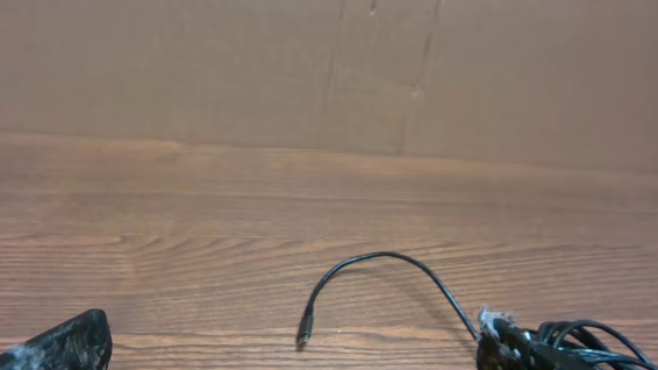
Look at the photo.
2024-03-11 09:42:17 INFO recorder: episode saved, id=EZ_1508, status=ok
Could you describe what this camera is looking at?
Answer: A thin black cable lies on a brown wood-grain surface, with one end curving out and the rest bundled up at the lower right. Dark, worn-looking shapes poke in at the bottom edge, and a plain brown panel fills the background.
Along the direction of approach, how far does the coil at (x=589, y=336) lie ahead of the tips?
Answer: 14.9 centimetres.
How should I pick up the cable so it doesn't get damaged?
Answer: Gently, without sharp bends or tugging.
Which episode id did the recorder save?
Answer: EZ_1508
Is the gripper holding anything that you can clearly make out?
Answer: Not clearly; the fingertips are mostly out of view.
